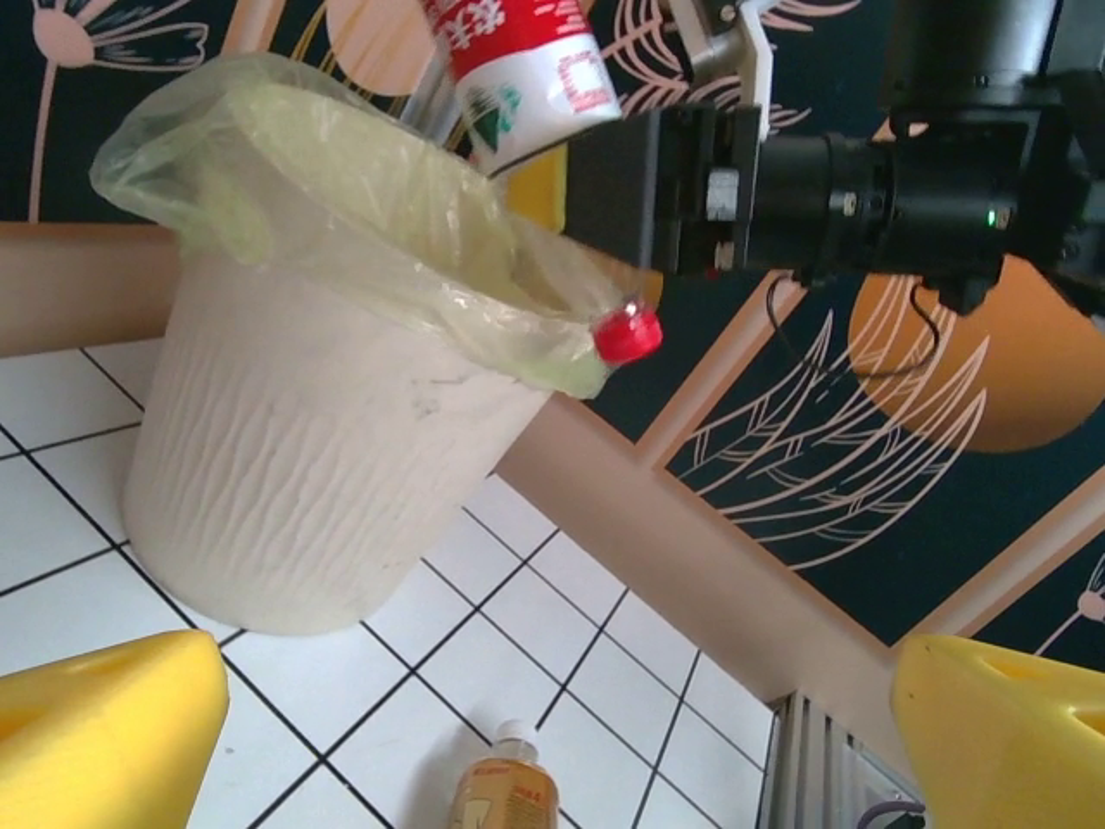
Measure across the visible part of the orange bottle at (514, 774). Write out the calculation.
Real span ≈ 5.4 cm
Edges: (463, 774), (549, 774)
Span in pixels = 549 - 463 = 86 px
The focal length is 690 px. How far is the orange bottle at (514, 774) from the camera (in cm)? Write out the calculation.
Distance = focal length · real span / span in pixels = 690 · 5.4 / 86 = 43.3 cm
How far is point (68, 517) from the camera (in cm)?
45.6
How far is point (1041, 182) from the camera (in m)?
0.266
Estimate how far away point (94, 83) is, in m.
0.466
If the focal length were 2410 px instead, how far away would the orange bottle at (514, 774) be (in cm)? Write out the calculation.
Distance = focal length · real span / span in pixels = 2410 · 5.4 / 86 = 151.3 cm
